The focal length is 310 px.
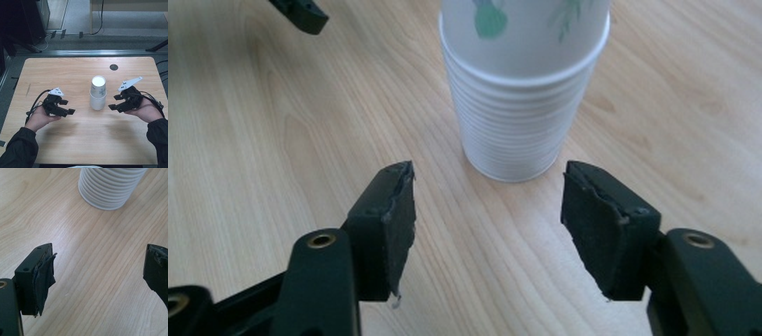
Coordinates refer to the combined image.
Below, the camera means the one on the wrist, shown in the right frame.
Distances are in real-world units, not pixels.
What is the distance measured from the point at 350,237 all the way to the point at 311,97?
0.779 ft

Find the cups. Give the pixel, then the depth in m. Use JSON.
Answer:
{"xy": [525, 90], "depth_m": 0.124}

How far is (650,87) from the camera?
0.235 meters

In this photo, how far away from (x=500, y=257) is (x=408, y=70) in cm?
17.5

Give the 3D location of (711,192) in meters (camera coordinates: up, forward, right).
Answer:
(-0.016, 0.200, 0.164)

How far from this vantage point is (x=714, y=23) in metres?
0.252

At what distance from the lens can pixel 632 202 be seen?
0.240 ft

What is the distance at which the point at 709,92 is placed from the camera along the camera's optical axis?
22.8 centimetres

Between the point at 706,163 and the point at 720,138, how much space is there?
0.024m

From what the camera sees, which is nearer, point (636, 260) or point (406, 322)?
point (636, 260)

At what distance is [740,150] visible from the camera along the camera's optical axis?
0.209 meters

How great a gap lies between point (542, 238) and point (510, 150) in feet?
0.223

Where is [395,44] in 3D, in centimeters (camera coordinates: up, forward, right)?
(11.4, 28.0, -6.3)

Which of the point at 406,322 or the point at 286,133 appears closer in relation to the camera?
the point at 406,322

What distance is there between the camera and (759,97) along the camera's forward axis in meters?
0.222

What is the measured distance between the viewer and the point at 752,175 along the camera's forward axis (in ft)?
0.660

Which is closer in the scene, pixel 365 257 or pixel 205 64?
pixel 365 257

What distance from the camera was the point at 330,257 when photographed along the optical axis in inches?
2.45
